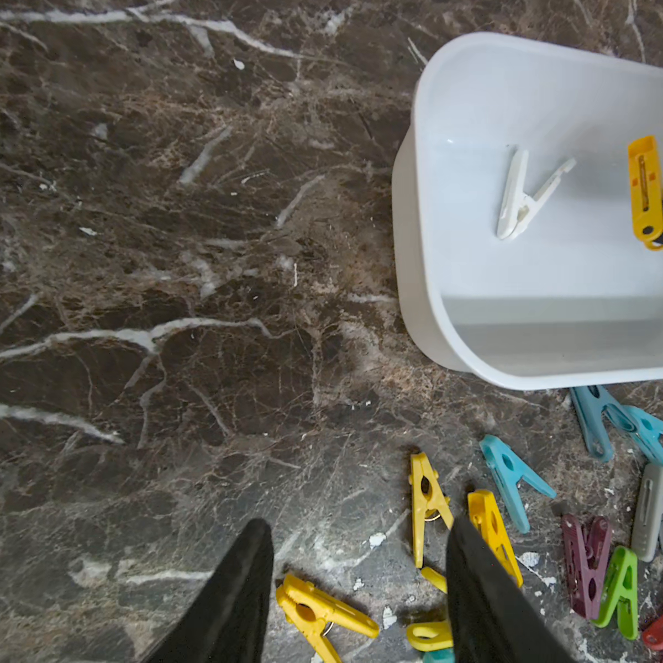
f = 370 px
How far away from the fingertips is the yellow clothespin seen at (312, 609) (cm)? 11.8 cm
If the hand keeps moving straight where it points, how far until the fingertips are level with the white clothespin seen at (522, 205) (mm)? 183 mm
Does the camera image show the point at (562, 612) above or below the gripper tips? below
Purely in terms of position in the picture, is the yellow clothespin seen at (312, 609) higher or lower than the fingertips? lower
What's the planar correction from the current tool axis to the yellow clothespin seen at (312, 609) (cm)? 2.2 cm to the left, then 10.8 cm down
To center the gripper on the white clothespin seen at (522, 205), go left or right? right
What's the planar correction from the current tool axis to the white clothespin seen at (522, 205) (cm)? 10.6 cm to the right, then 4.8 cm up
